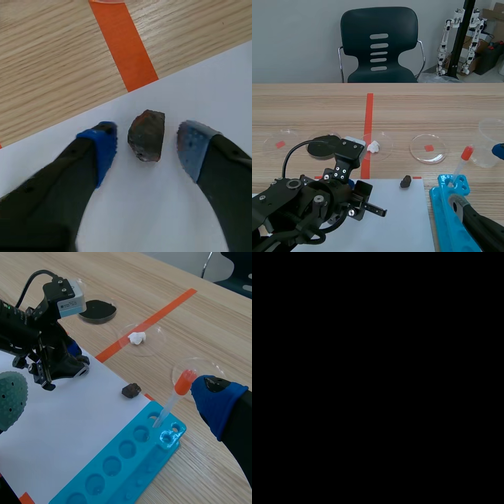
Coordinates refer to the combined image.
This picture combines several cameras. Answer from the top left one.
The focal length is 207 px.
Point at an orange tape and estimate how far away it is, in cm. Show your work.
Location: (122, 44)
Endpoints: (108, 46), (138, 33)
Size in pixels = √((138 - 108)² + (46 - 33)²) = 33 px
Actual size ≈ 2.0 cm
Depth = focal length · actual size / size in pixels = 207 · 2.0 / 33 = 12.5 cm
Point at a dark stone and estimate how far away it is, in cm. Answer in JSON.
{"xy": [146, 135], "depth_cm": 11.2}
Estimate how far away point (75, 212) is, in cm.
9.6
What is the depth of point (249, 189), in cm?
7.7
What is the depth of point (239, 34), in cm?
12.5
